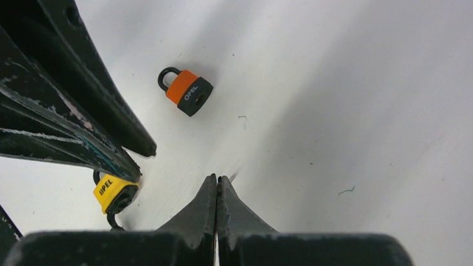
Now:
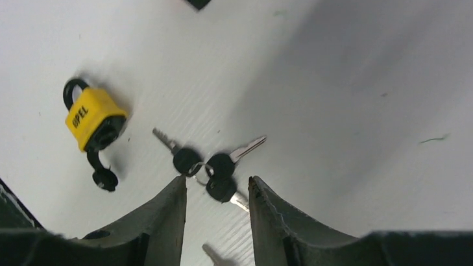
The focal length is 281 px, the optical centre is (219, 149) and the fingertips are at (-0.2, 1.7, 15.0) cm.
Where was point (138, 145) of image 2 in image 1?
[145, 208]
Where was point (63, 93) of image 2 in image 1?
[93, 172]
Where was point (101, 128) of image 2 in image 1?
[120, 194]
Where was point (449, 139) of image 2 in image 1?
[357, 190]
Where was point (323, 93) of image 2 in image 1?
[273, 164]
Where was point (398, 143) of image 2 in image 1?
[325, 194]
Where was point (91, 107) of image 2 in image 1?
[115, 180]
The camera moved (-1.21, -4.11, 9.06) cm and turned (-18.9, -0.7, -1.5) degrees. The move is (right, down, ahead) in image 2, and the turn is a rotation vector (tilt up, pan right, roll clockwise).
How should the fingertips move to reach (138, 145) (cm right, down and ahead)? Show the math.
Same point in image 1: (145, 208)
Lens distortion: small
Without the rotation = (145, 208) rotated by (18.9, 0.7, 1.5) degrees = (149, 112)
Disparity in y = 112 − 145 = -33 px
Pixels from centre = 112 − 149 = -37 px
Depth = (focal length × move down − pixels from centre × move ahead) ÷ disparity = (281 × (-4.11) − (-37) × 9.06) ÷ (-33) = (-1154.91 − (-335.22)) ÷ (-33) = -819.69 ÷ (-33) = 24.8 cm
Right of the camera = (x − centre x) × depth ÷ focal length = (138 − 219) × 24.8 ÷ 281 = -7.1 cm
Down from the camera = (y − centre y) × depth ÷ focal length = (145 − 149) × 24.8 ÷ 281 = -0.4 cm
From the fingertips = (right, down, depth) − fingertips = (-7.1, -0.4, 24.8) − (-0.2, 1.7, 15.0) = (-6.9, -2.1, 9.8) cm
Between the fingers? no
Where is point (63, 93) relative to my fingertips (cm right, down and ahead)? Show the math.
Same point in image 1: (93, 172)
Lens distortion: small
Without the rotation = (93, 172) rotated by (18.9, 0.7, 1.5) degrees = (94, 75)
Disparity in x = 94 − 63 = 31 px
Pixels from centre = 94 − 219 = -125 px
Depth = (focal length × move right − pixels from centre × move ahead) ÷ disparity = (281 × (-1.21) − (-125) × 9.06) ÷ 31 = (-340.01 − (-1132.5)) ÷ 31 = 792.49 ÷ 31 = 25.6 cm
Right of the camera = (x − centre x) × depth ÷ focal length = (63 − 219) × 25.6 ÷ 281 = -14.2 cm
Down from the camera = (y − centre y) × depth ÷ focal length = (93 − 149) × 25.6 ÷ 281 = -5.1 cm
From the fingertips = (right, down, depth) − fingertips = (-14.2, -5.1, 25.6) − (-0.2, 1.7, 15.0) = (-14.0, -6.8, 10.6) cm
Between the fingers? no
